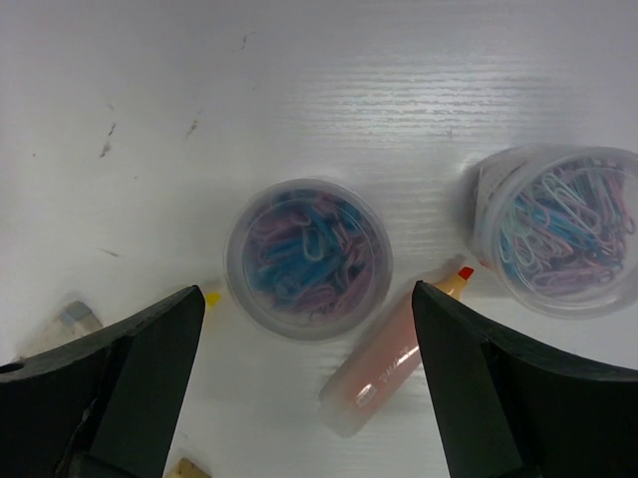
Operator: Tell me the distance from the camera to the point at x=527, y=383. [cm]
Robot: ~6.6 centimetres
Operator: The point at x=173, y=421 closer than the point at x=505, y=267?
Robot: yes
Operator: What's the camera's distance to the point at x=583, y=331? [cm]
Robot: ~18.9 centimetres
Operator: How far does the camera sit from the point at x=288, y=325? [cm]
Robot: ~18.8 centimetres
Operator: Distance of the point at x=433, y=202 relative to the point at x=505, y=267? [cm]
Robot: ~5.0 centimetres
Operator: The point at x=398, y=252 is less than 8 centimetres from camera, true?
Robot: no
